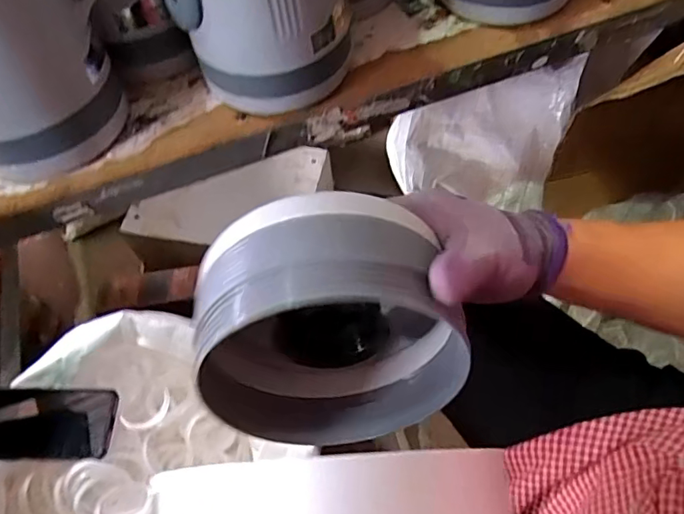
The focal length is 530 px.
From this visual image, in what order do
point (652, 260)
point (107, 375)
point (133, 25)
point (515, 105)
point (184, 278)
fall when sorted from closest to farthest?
1. point (652, 260)
2. point (133, 25)
3. point (107, 375)
4. point (515, 105)
5. point (184, 278)

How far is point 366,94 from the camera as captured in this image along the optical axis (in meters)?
0.574

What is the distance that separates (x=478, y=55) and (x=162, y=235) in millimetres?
794

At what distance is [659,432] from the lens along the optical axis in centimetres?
43.5

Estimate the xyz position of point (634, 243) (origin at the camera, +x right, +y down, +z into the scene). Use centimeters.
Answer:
(20.6, -0.9, 37.6)

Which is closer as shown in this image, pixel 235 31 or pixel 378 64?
pixel 235 31

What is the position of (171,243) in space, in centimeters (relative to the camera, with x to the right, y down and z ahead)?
(-37.7, -2.9, 117.3)

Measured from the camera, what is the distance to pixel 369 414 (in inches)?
14.27

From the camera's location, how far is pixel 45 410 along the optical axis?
2.708 feet

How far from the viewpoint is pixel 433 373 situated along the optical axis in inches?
13.55

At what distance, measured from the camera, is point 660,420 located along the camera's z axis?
0.442 metres

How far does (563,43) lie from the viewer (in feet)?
1.991

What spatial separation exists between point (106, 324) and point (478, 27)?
1.838ft

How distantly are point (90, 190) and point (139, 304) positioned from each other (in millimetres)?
678

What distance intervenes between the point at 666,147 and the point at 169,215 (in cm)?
93.6

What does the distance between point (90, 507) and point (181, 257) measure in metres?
0.680

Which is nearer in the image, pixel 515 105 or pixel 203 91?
pixel 203 91

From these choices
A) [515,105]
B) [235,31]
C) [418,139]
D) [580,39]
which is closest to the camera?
[235,31]

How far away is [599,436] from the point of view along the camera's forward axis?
0.457m

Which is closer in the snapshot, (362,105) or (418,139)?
(362,105)

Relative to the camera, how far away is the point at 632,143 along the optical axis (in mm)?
794

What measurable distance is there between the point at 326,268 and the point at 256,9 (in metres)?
0.299

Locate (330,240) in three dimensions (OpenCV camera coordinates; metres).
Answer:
(-0.006, -0.008, 0.267)
